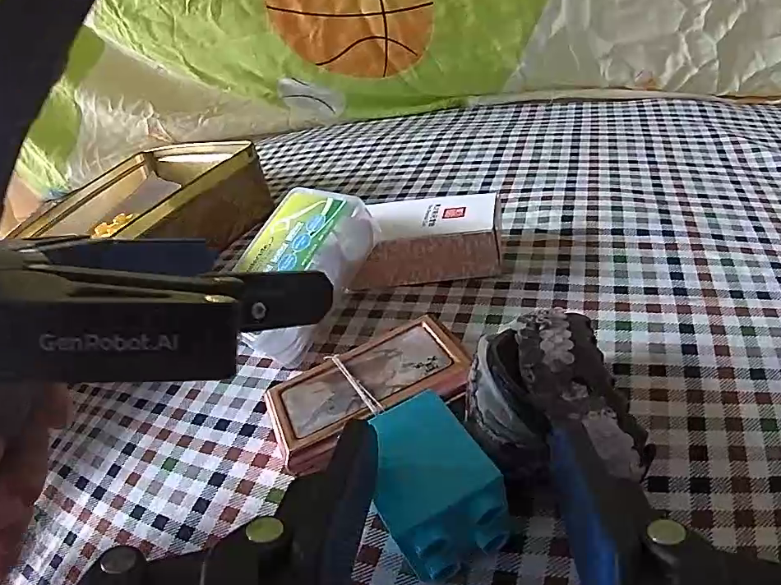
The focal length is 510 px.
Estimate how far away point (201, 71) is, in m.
0.44
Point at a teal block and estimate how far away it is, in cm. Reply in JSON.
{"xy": [436, 478], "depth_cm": 11.9}
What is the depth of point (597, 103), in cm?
42.6
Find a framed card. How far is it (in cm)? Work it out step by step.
Pixel: (366, 388)
Opposite edges: (274, 437), (458, 340)
Span in the image = √((458 - 274)² + (437 - 340)²) = 208 px
Actual span ≈ 7.3 cm
Distance from the camera = focal length · actual span / span in the image = 510 · 7.3 / 208 = 17.9 cm
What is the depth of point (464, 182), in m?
0.33
